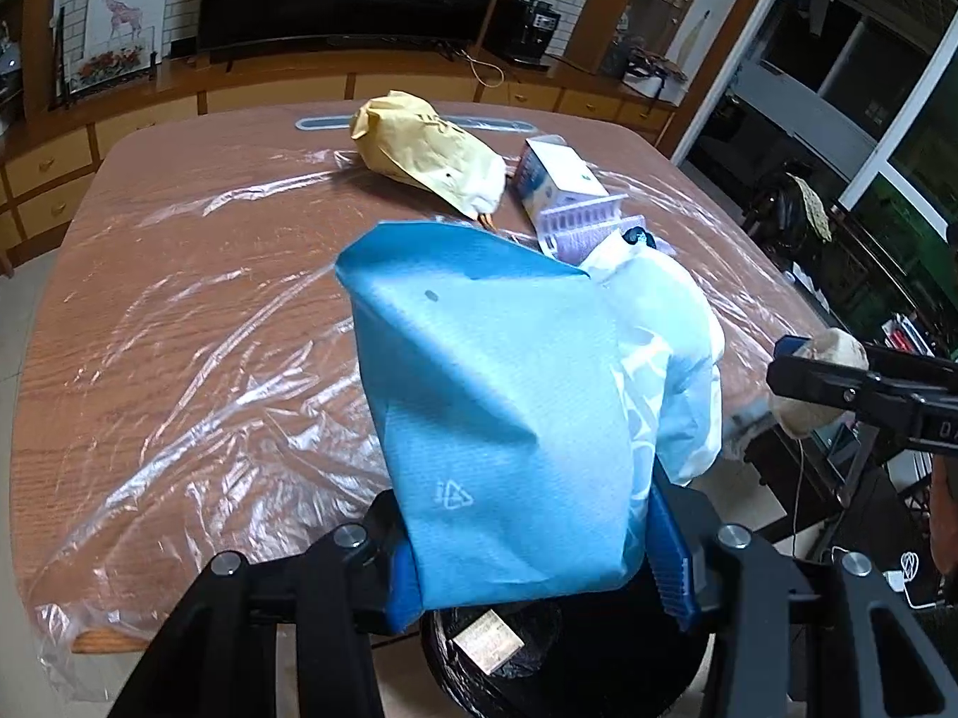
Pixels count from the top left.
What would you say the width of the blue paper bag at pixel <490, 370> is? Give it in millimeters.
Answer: 45 millimeters.
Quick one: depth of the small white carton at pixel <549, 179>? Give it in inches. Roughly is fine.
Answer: 12 inches.
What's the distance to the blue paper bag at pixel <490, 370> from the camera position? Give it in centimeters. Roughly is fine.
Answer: 7 centimeters.
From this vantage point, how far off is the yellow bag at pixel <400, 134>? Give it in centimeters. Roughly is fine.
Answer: 25 centimeters.
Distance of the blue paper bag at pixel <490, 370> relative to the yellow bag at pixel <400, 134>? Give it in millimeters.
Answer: 255 millimeters.
